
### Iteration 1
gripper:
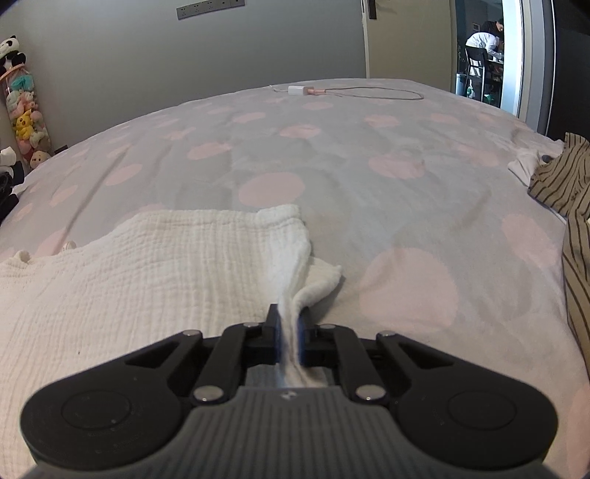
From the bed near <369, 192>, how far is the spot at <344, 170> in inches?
2.2 inches
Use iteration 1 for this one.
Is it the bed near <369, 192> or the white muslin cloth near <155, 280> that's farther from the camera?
the bed
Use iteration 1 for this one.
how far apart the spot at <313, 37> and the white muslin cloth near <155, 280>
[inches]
75.4 inches

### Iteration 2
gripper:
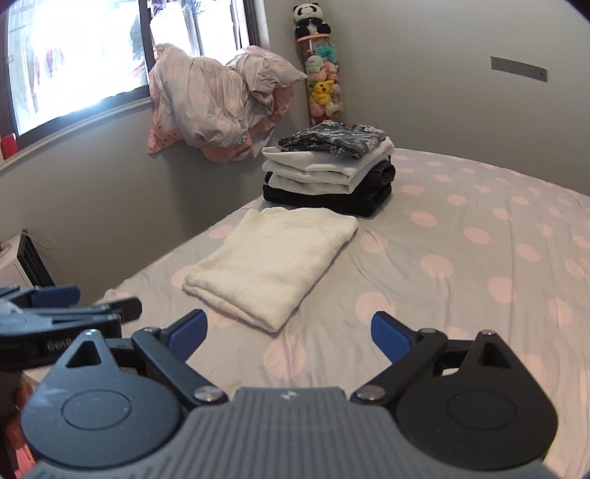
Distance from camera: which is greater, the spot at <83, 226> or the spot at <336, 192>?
the spot at <83, 226>
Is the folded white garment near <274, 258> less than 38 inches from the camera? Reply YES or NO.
YES
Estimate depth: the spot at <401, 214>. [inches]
27.4 inches
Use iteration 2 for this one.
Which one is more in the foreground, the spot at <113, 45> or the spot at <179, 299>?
the spot at <179, 299>
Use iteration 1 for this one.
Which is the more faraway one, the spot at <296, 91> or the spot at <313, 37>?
the spot at <313, 37>
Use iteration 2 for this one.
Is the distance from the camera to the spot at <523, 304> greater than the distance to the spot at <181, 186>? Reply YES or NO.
NO
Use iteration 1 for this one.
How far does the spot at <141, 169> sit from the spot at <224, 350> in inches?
16.8 inches
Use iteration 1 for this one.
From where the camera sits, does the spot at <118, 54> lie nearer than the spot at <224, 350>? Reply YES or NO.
NO
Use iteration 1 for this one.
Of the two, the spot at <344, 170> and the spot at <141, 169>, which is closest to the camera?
the spot at <344, 170>
